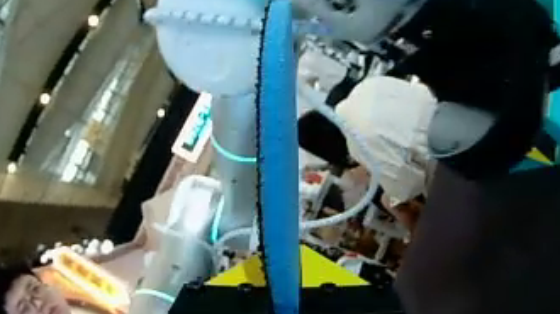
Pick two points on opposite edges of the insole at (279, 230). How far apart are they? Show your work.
Actual span ≈ 1.0 cm
Edges: (260, 231), (301, 230)
Span in the image = sqrt((301 - 260)^2 + (231 - 230)^2) = 41 px
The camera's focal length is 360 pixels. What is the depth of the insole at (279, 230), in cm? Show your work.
Depth = focal length * actual span / span in the image = 360 * 1.0 / 41 = 8.8 cm
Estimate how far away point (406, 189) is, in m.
1.253
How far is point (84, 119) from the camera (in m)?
5.856
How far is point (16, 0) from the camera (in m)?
3.807
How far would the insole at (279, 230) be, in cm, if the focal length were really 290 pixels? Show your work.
Depth = focal length * actual span / span in the image = 290 * 1.0 / 41 = 7.1 cm
